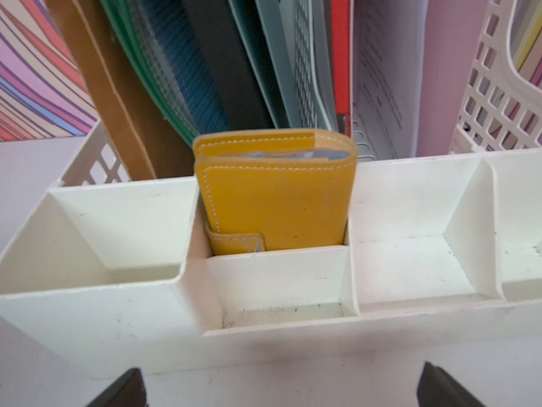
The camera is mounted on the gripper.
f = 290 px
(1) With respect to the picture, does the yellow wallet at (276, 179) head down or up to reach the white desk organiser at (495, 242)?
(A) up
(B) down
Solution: B
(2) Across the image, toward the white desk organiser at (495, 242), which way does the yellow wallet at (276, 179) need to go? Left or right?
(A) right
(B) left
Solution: A
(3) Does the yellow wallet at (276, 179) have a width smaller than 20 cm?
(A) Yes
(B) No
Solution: A
